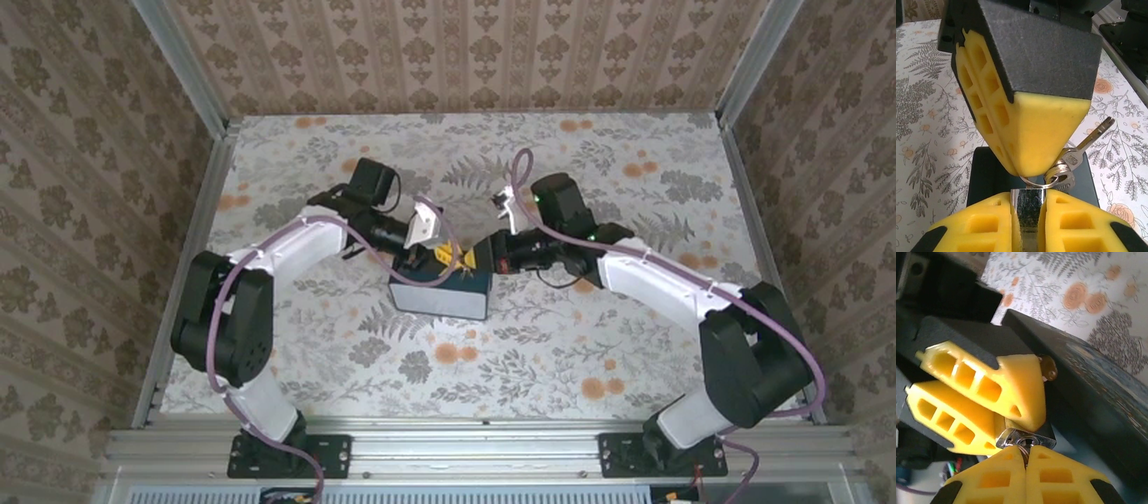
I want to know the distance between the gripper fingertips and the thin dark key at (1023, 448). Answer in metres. 0.009 meters
